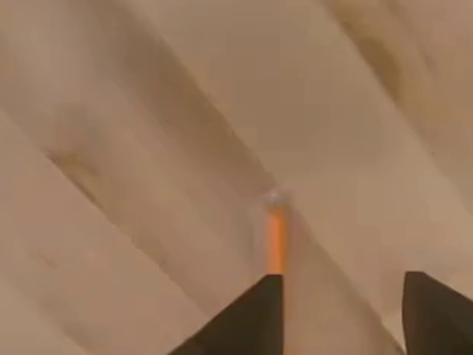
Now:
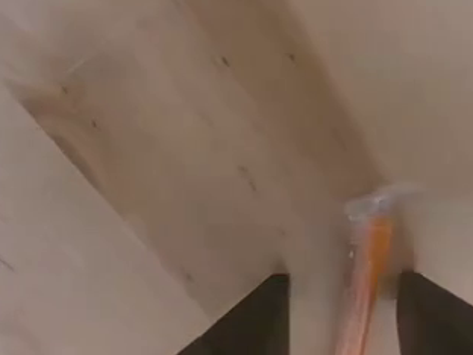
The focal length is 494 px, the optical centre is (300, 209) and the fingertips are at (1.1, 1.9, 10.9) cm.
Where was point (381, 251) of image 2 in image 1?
[282, 231]
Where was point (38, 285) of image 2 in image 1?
[71, 277]
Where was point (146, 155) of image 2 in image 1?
[127, 185]
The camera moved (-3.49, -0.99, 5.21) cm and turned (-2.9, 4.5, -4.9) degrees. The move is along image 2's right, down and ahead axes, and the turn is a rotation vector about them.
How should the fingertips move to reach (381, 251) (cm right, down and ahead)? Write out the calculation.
Same point in image 1: (282, 231)
Lens distortion: small
Corrected for the turn = (282, 231) rotated by (2.9, -4.5, 4.9) degrees = (242, 203)
Disparity in x = 242 - 381 = -139 px
Pixels from centre = 242 - 300 = -58 px
Depth = (focal length * move right - pixels from centre * move ahead) / disparity = (494 * (-3.49) - (-58) * 5.21) / (-139) = (-1724.06 - (-302.18)) / (-139) = -1421.88 / (-139) = 10.2 cm
Right of the camera = (x - centre x) * depth / focal length = (381 - 300) * 10.2 / 494 = 1.7 cm
Down from the camera = (y - centre y) * depth / focal length = (251 - 209) * 10.2 / 494 = 0.9 cm
Offset = (right, down, depth) - fingertips = (1.7, 0.9, 10.2) - (1.1, 1.9, 10.9) = (0.6, -1.0, -0.7) cm
Between the fingers? maybe
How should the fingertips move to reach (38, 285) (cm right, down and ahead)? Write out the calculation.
Same point in image 1: (71, 277)
Lens distortion: small
Corrected for the turn = (71, 277) rotated by (2.9, -4.5, 4.9) degrees = (19, 232)
Disparity in y = 232 - 285 = -53 px
Pixels from centre = 232 - 209 = 23 px
Depth = (focal length * move down - pixels from centre * move ahead) / disparity = (494 * (-0.99) - 23 * 5.21) / (-53) = (-489.06 - 119.83) / (-53) = -608.89 / (-53) = 11.5 cm
Right of the camera = (x - centre x) * depth / focal length = (38 - 300) * 11.5 / 494 = -6.1 cm
Down from the camera = (y - centre y) * depth / focal length = (285 - 209) * 11.5 / 494 = 1.8 cm
Offset = (right, down, depth) - fingertips = (-6.1, 1.8, 11.5) - (1.1, 1.9, 10.9) = (-7.2, -0.1, 0.6) cm
Between the fingers? no
